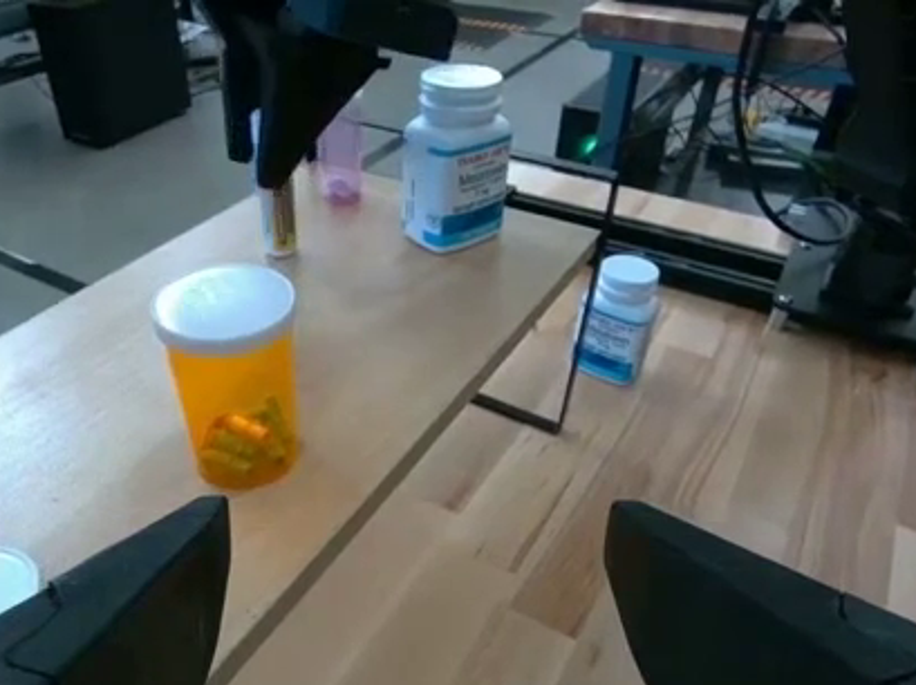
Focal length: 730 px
Suppose the white cap at pixel x=220, y=310 were placed in the white bottle at pixel x=460, y=133's spot. Would it appear smaller in the camera image than it does now?
Answer: yes
Horizontally in the camera view, the space between the white bottle at pixel x=460, y=133 and the white cap at pixel x=220, y=310 lies on which side of the white cap at pixel x=220, y=310, left or right?
Answer: right
If the gripper shifted slightly right, as seen from its camera, would its distance to the white cap at pixel x=220, y=310 become larger or smaller?
Answer: larger
